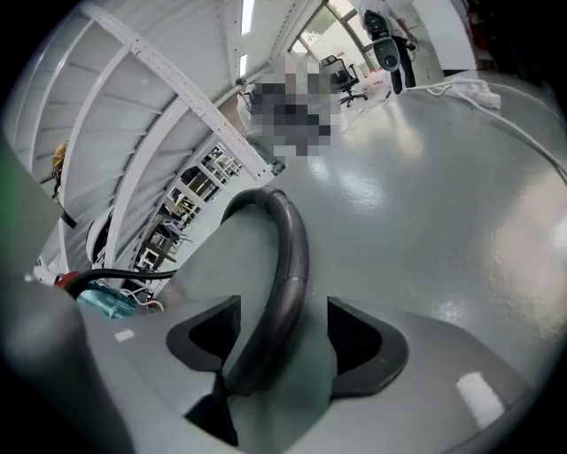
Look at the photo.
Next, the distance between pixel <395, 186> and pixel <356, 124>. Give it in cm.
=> 31.3 centimetres
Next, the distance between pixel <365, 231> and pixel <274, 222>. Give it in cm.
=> 15.6 centimetres
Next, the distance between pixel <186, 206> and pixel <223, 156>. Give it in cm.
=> 183.5 centimetres
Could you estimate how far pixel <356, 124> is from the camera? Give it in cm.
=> 30.2 centimetres
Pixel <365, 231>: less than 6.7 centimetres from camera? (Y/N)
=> N
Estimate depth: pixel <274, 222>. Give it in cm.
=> 24.3 centimetres
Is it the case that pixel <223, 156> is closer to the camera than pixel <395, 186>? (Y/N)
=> N
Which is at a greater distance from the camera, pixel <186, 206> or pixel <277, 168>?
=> pixel <186, 206>
